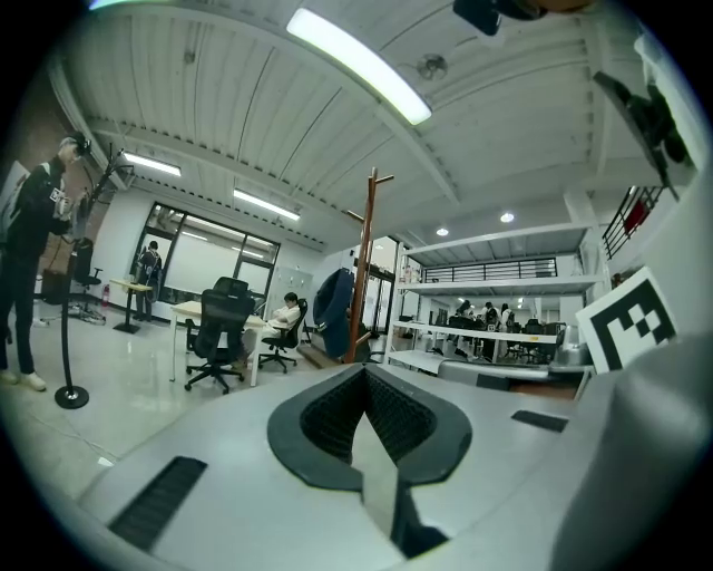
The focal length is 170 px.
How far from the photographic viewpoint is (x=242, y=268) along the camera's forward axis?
367.4 centimetres

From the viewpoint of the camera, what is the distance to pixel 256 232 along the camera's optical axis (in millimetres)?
3721

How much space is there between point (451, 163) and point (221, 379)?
346.9 cm

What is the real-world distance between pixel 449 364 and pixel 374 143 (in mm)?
2212

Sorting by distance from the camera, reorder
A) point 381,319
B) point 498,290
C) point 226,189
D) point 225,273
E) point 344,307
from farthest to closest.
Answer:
point 381,319
point 225,273
point 226,189
point 498,290
point 344,307

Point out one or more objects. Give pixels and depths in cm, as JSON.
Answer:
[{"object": "garment", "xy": [332, 312], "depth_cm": 49.9}, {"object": "stand", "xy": [363, 268], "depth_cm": 62.2}]

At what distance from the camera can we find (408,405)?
0.216 ft

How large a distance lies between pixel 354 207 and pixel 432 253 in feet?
5.834

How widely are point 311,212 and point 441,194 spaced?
2.457 meters

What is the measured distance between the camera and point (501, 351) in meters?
3.280

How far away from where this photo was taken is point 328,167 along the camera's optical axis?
6.732ft

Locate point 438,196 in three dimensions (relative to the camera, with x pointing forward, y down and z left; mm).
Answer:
(2250, -1308, -1190)

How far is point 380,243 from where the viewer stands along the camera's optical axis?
5.733m

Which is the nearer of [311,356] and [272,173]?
[272,173]

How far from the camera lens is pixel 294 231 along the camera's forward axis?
423.8 cm

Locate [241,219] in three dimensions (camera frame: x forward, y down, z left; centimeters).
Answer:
(344.2, -155.3, 287.5)

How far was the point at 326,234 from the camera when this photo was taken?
13.821ft

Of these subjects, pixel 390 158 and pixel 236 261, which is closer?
pixel 390 158
